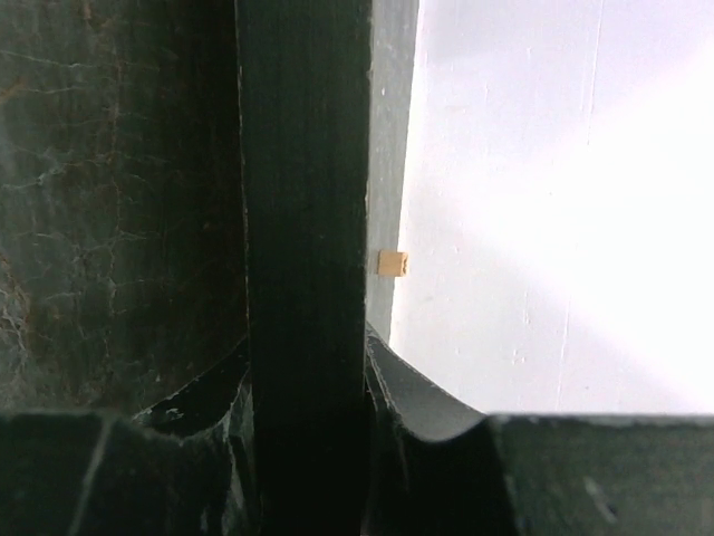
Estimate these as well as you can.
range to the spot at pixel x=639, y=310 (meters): 0.641
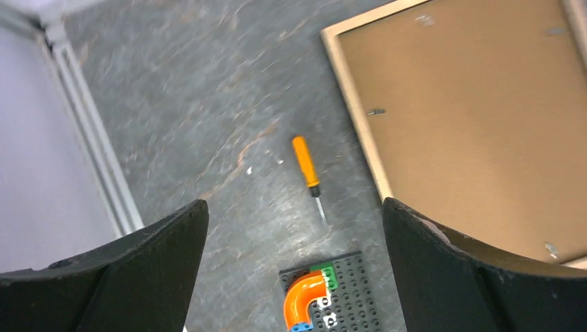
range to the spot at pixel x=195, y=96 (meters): 0.444
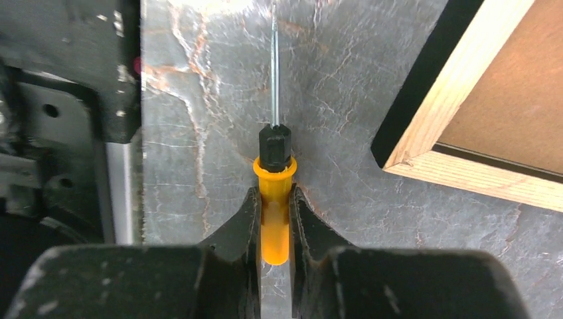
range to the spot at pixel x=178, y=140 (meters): 0.138
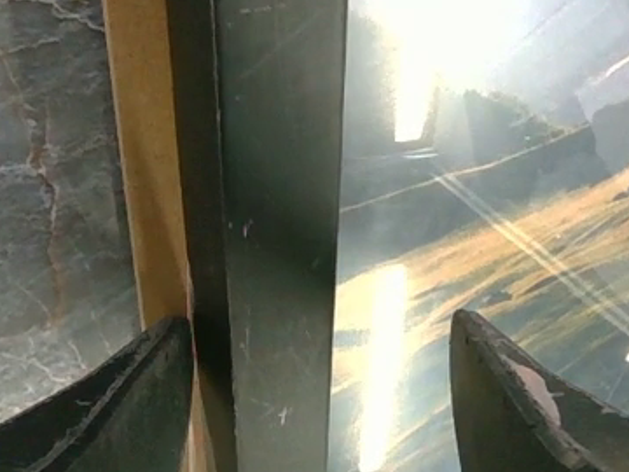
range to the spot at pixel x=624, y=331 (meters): 0.245
